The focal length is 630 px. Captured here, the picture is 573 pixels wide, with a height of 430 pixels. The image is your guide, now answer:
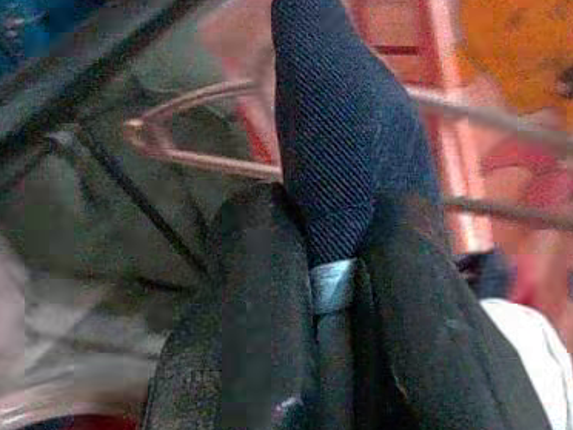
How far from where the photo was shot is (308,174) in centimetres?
8.5

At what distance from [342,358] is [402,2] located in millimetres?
473

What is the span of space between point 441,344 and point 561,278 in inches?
22.37

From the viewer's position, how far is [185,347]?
0.066 m

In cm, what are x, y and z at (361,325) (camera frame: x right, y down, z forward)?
(0.9, 1.3, 7.4)

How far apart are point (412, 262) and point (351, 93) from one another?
0.090 ft

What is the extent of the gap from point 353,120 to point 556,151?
0.465 metres

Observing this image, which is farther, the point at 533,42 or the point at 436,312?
the point at 533,42

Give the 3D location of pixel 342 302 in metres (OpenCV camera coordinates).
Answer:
(0.007, 0.011, 0.078)

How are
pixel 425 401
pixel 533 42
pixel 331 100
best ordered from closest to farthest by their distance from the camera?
pixel 425 401 < pixel 331 100 < pixel 533 42

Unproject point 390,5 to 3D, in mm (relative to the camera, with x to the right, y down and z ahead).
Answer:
(85, -171, 507)

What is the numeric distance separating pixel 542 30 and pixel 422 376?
46.1 centimetres

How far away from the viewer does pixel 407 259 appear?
73 millimetres

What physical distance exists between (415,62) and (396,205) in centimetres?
46.3

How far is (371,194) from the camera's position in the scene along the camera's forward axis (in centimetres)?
8.4

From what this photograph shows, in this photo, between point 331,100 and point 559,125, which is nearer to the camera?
point 331,100

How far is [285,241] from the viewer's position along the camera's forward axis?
0.079 metres

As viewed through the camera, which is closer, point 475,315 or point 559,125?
point 475,315

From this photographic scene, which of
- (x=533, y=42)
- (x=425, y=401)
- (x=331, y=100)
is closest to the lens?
(x=425, y=401)

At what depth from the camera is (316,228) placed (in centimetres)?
8.2

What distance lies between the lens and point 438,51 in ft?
1.657

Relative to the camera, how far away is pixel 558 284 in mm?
584

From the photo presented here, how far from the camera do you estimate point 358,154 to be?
0.084 metres
